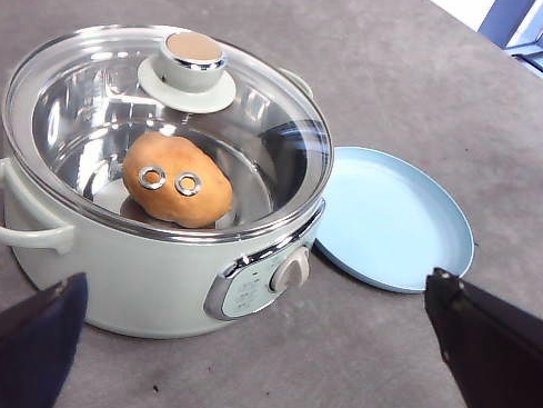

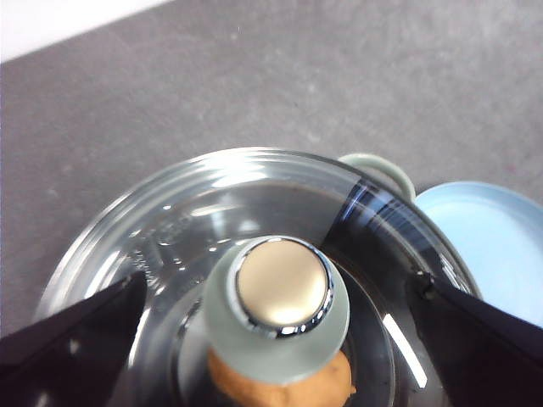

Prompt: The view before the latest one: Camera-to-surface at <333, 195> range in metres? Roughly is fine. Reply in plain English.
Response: Along the camera's viewing axis, the surface at <333, 195> is 0.56 m out.

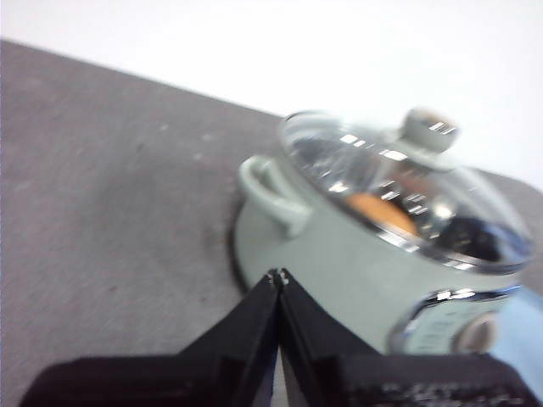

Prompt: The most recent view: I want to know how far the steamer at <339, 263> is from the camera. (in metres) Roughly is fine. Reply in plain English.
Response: The steamer at <339, 263> is at a depth of 0.27 m.

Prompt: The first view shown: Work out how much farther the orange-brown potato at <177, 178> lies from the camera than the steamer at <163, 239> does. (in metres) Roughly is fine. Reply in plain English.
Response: The range offset of the orange-brown potato at <177, 178> beyond the steamer at <163, 239> is 0.08 m.

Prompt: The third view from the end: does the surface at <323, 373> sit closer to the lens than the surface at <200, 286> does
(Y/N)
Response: N

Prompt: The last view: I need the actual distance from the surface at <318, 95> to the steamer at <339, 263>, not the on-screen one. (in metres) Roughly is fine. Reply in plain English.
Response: The distance of the surface at <318, 95> from the steamer at <339, 263> is about 0.61 m.

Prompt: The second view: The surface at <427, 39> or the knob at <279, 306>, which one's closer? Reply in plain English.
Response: Between the knob at <279, 306> and the surface at <427, 39>, the one more in the foreground is the knob at <279, 306>.

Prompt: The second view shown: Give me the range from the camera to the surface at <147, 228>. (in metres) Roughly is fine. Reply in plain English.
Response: The distance between the camera and the surface at <147, 228> comes out to 0.24 m.

